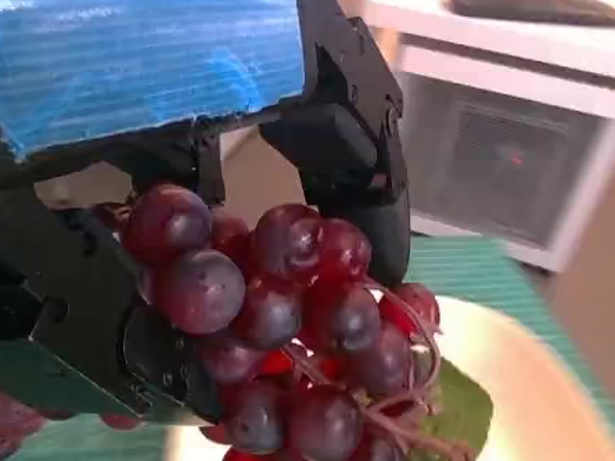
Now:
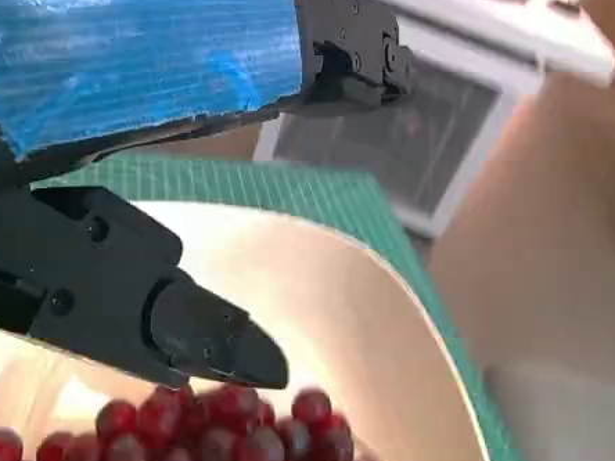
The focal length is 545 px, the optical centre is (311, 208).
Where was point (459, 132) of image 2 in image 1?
[569, 163]
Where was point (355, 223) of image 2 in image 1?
[484, 283]
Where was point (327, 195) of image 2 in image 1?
[455, 258]
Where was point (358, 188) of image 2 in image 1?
[482, 248]
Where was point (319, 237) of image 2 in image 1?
[460, 307]
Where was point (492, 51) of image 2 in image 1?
[596, 82]
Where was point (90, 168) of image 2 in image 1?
hidden
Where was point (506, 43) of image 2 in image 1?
[610, 73]
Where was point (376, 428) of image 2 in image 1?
out of view
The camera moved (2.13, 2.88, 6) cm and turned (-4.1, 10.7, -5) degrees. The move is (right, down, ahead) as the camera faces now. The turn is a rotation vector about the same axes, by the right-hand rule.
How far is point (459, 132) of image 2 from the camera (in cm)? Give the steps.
In image 1: (569, 163)
Lens distortion: small
With the camera's turn undone = (569, 163) rotated by (4.1, -10.7, 5) degrees = (459, 145)
Shift in y = 145 - 132 = 13 px
Pixels from centre = 145 - 208 = -63 px
Depth = (focal length * move down - pixels from centre * move ahead) / shift = (545 * 2.88 - (-63) * 6) / 13 = (1569.6 - (-378)) / 13 = 1947.6 / 13 = 149.8 cm
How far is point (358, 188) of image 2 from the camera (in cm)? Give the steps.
In image 1: (482, 248)
Lens distortion: small
With the camera's turn undone = (482, 248) rotated by (4.1, -10.7, 5) degrees = (373, 218)
Shift in y = 218 - 188 = 30 px
Pixels from centre = 218 - 208 = 10 px
Depth = (focal length * move down - pixels from centre * move ahead) / shift = (545 * 2.88 - 10 * 6) / 30 = (1569.6 - 60) / 30 = 1509.6 / 30 = 50.3 cm
